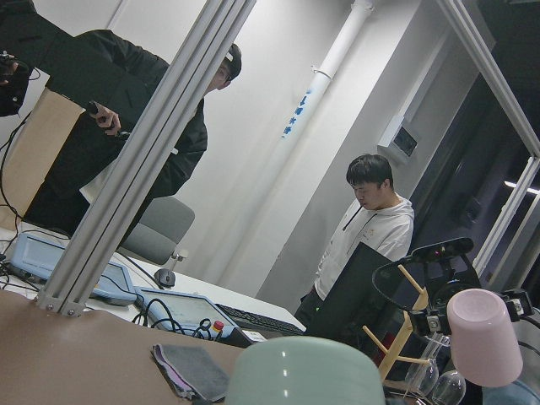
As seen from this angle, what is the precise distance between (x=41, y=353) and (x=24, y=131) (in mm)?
768

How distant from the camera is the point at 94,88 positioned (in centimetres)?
110.9

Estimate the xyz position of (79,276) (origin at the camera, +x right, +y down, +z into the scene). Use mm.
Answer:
(-300, 112, 617)

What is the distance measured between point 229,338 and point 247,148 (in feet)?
6.487

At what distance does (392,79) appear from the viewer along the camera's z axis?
2.676 m

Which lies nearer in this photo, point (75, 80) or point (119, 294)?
point (119, 294)

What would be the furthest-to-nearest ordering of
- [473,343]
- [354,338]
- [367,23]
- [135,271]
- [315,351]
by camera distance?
[367,23] > [135,271] > [354,338] > [473,343] > [315,351]

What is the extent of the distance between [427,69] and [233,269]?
6.501 feet

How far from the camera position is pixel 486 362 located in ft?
1.347

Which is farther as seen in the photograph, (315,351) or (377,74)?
(377,74)

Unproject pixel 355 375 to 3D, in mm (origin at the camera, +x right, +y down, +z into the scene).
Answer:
(29, 58, 133)

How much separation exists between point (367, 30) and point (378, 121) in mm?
691

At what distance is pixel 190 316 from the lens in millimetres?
1111

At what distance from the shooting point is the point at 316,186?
255.8cm

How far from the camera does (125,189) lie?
0.616m

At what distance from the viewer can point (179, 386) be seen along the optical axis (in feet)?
1.957

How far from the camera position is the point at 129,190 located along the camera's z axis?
2.029 feet

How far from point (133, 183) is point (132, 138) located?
0.070m

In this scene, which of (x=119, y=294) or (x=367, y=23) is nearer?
(x=119, y=294)

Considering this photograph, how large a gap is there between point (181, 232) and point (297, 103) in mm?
1321

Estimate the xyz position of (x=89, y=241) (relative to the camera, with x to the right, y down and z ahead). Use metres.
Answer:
(-0.282, 0.058, 0.613)

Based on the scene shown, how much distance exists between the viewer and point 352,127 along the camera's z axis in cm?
257.7

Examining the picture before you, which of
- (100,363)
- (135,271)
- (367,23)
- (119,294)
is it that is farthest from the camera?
(367,23)
